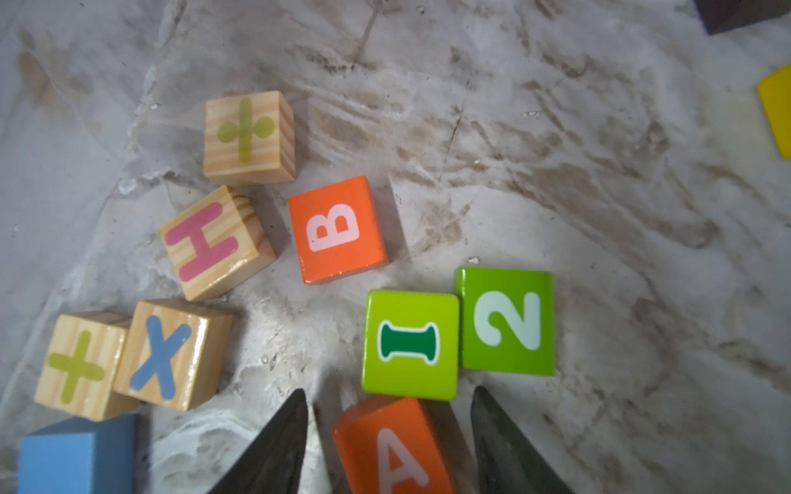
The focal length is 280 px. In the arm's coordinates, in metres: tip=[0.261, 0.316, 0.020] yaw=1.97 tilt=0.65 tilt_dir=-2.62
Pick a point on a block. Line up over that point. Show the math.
Block: pixel (394, 449)
Where the gripper would land: (391, 403)
Gap right in the image ≈ 0.002 m
Gap up in the image ≈ -0.010 m
Image right, in the arm's axes = (cos(yaw), sin(yaw)) = (cos(1.97), sin(1.97)) = (-0.389, 0.921)
Image up, in the arm's axes = (-sin(yaw), cos(yaw)) = (-0.921, -0.389)
Move = gap right × image right + gap up × image up = 0.002 × (-0.389, 0.921) + (-0.010) × (-0.921, -0.389) = (0.008, 0.006) m
Target = tip + move = (0.261, 0.316) + (0.008, 0.006) = (0.269, 0.322) m
Length of the move = √(0.008² + 0.006²) = 0.010 m
Already lined up (within 0.02 m)? 0.010 < 0.02, so yes
